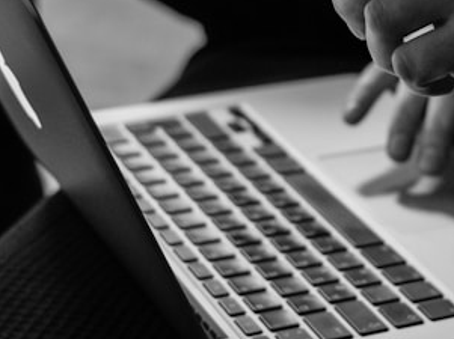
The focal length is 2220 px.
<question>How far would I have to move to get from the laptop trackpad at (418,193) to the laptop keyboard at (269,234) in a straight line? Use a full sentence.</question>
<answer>distance from the laptop trackpad at (418,193) to the laptop keyboard at (269,234) is roughly 0.4 feet</answer>
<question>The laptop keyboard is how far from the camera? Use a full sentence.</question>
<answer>The camera is separated from the laptop keyboard by 3.9 feet.</answer>
